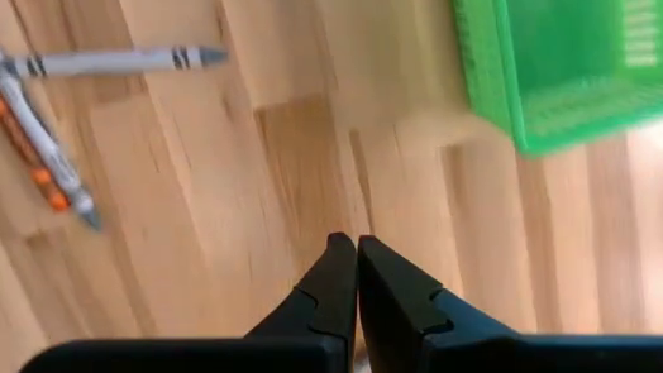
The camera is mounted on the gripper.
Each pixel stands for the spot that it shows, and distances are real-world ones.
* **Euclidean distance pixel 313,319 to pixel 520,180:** 20.7 cm
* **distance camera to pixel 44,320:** 20.1 cm
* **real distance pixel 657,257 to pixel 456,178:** 15.4 cm
